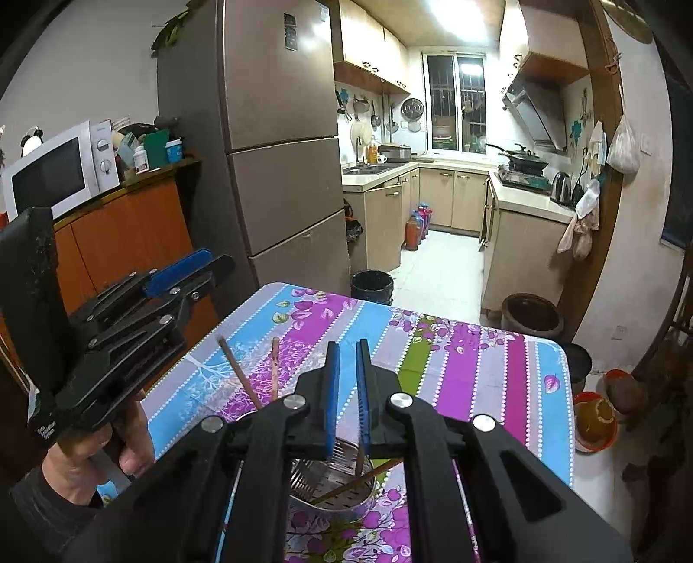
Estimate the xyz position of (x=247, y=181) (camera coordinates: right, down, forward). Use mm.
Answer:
(-309, -325, 735)

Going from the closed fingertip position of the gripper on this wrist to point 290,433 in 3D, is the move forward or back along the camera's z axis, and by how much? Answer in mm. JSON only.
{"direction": "back", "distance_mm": 60}

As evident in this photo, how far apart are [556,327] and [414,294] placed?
105.9 cm

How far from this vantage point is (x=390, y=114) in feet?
9.082

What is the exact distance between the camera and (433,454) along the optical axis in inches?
2.14

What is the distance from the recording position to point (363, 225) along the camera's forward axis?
168.6cm

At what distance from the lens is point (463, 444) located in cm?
6.2

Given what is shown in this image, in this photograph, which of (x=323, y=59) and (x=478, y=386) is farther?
(x=323, y=59)

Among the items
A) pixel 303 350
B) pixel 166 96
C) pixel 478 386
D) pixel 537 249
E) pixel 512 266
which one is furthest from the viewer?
pixel 512 266

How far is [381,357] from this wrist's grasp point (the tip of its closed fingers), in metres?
0.372

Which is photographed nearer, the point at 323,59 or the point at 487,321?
the point at 323,59

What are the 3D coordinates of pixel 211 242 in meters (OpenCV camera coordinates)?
(-0.545, -0.175, 0.953)

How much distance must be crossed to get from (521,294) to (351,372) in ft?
4.310

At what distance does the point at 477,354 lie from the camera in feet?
1.508

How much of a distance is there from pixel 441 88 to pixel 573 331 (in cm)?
301.4

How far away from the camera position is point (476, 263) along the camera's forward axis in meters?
2.237

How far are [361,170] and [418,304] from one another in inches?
47.90

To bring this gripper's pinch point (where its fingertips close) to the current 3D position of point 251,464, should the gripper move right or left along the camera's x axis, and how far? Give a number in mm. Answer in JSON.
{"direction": "left", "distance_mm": 25}

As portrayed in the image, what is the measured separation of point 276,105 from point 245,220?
408 mm

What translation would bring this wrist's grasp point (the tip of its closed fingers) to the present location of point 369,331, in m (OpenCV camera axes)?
(0.044, 0.056, 0.416)

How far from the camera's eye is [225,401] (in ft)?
1.335

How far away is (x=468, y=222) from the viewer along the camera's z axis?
270.0cm

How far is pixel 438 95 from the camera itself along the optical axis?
8.190ft

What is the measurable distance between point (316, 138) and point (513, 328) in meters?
1.238

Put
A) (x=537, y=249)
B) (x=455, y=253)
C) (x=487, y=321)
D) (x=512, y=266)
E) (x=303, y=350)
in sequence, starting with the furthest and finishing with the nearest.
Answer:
1. (x=455, y=253)
2. (x=487, y=321)
3. (x=512, y=266)
4. (x=537, y=249)
5. (x=303, y=350)

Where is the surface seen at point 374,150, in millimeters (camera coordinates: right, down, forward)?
(279, -1459, 2570)

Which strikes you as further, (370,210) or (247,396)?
(370,210)
